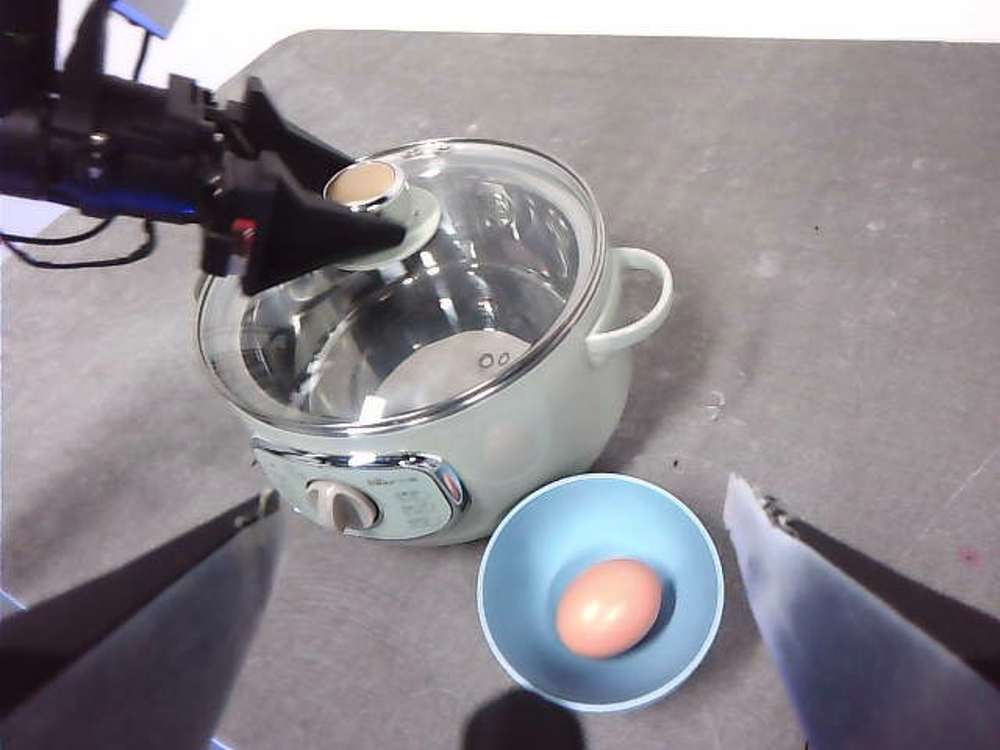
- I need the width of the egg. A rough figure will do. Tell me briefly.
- Just about 0.06 meters.
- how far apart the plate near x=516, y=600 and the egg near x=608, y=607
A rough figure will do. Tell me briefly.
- Close to 0.05 meters.
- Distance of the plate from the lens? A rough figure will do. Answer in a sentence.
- It's 0.38 meters away.
